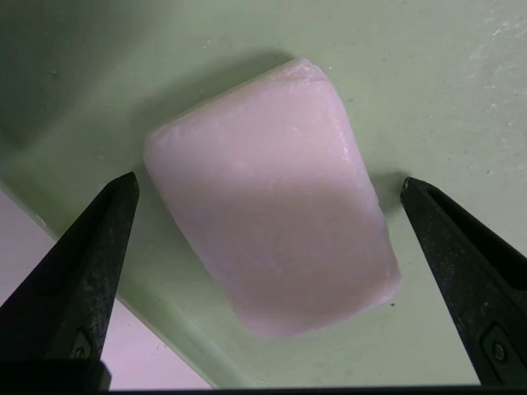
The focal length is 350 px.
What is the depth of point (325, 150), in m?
0.095
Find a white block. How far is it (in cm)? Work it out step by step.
Position in the image: (272, 202)
Endpoints: (193, 249), (365, 167)
Span in pixels = sqrt((365 - 193)^2 + (249 - 167)^2) = 191 px
Physical span ≈ 5.8 cm
Distance = focal length * physical span / span in pixels = 350 * 5.8 / 191 = 10.6 cm
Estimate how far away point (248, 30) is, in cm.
10.9
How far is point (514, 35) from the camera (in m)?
0.105
